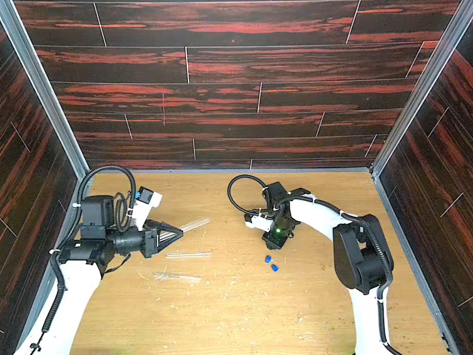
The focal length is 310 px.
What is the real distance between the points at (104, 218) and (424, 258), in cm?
97.5
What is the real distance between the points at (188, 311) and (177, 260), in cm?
17.0
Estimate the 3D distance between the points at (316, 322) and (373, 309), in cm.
28.7
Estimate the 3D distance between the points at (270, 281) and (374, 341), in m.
0.35
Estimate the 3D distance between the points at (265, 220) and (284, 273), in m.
0.18
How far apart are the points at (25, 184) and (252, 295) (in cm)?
73.7
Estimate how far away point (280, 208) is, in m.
0.78
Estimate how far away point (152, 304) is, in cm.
89.5
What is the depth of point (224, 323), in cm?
85.5
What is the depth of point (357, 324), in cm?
64.6
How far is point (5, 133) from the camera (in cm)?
80.4
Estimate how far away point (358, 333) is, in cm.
65.1
